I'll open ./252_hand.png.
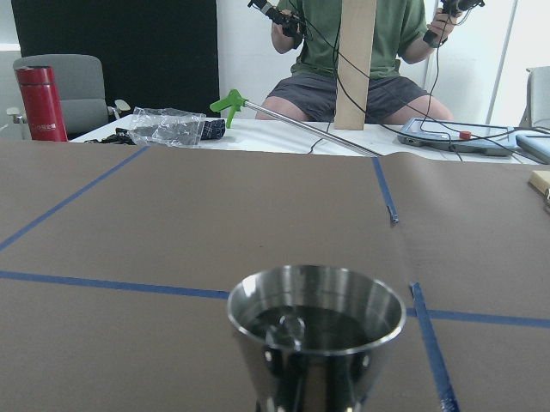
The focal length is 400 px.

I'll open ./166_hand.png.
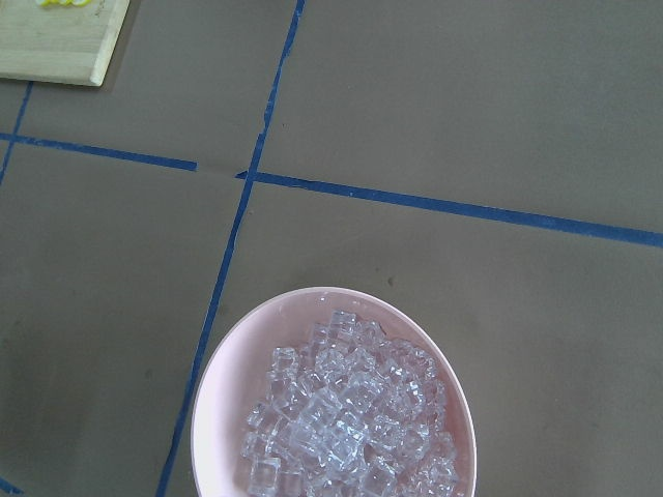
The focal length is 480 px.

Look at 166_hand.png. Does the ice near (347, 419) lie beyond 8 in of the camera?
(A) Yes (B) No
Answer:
A
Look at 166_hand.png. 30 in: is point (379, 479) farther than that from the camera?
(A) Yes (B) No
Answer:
B
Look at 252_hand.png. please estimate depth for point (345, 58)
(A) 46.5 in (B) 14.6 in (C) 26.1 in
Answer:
A
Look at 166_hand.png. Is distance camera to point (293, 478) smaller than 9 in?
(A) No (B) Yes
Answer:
A
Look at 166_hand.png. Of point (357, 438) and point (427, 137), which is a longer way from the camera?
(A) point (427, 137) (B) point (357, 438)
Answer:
A
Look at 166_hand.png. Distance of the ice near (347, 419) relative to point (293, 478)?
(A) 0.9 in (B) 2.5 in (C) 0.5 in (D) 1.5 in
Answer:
B
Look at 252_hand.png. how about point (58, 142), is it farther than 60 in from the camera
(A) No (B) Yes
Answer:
A
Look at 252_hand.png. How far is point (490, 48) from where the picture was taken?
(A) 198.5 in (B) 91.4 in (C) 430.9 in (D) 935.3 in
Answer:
B
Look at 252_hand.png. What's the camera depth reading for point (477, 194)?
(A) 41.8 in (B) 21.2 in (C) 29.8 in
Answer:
B
